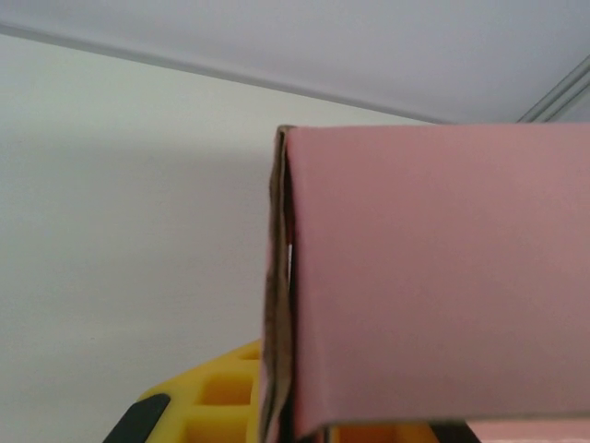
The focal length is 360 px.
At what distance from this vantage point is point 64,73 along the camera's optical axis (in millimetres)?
322

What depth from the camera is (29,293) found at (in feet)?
0.697

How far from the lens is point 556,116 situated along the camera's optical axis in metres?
0.649

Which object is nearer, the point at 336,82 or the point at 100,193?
the point at 100,193

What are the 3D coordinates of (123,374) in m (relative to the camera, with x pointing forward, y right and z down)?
(0.208, -0.098, 0.088)

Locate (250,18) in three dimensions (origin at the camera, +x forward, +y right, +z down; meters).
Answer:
(0.417, -0.048, -0.235)

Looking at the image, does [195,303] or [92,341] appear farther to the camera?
[195,303]

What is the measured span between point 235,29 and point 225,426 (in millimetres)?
451

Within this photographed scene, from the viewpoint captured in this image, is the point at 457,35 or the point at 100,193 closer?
the point at 100,193

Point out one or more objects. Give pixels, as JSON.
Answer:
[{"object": "pink paper box", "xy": [433, 277]}]

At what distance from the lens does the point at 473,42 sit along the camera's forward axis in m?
0.522

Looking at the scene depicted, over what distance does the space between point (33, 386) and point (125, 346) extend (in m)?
0.047

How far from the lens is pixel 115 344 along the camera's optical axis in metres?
0.215

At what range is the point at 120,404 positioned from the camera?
199mm

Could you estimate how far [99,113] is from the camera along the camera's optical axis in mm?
312

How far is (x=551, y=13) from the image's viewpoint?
508 mm

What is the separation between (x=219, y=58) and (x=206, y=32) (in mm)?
32

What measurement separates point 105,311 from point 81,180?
0.106m
